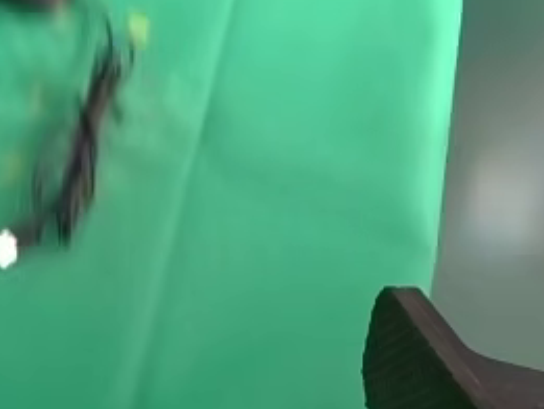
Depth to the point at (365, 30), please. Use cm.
The point at (365, 30) sits 68.4cm from the camera.

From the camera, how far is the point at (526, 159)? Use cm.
The camera sees the point at (526, 159) at a depth of 65.5cm.

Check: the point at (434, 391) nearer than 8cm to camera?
no

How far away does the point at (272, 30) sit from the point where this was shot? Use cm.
Measured from the camera, the point at (272, 30) is 66.5cm away.

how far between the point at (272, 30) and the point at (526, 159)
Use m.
The 3D distance between the point at (272, 30) and the point at (526, 159) comes to 0.187m.

